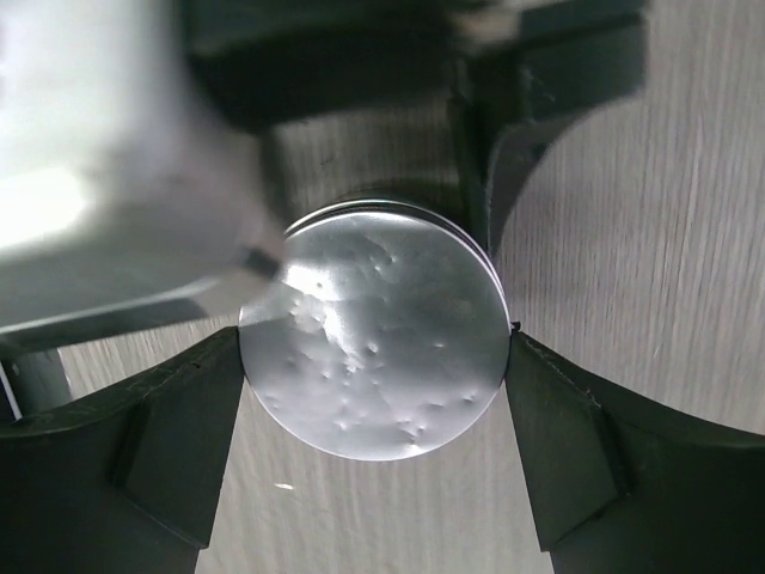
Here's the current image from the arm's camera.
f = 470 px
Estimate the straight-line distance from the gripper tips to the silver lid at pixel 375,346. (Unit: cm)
1.2 cm

